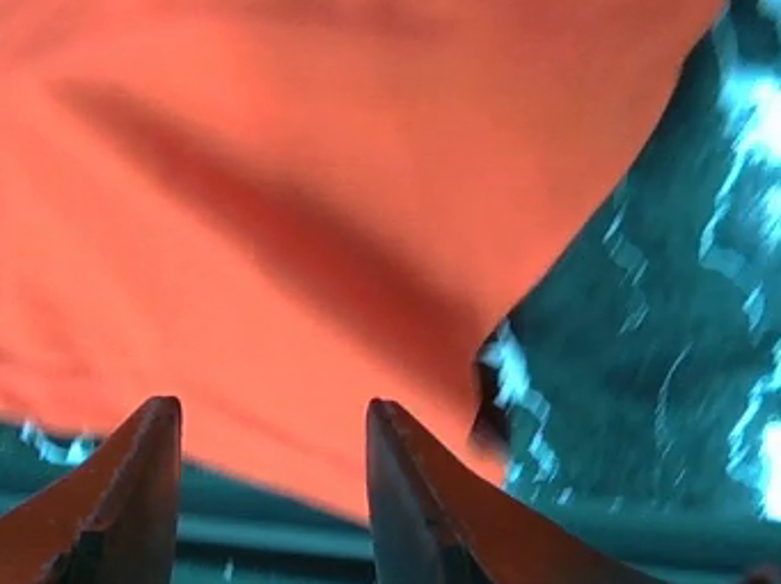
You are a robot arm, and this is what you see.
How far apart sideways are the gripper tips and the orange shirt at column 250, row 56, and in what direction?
0.4 cm to the left.

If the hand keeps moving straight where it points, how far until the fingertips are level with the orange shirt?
7.9 cm.

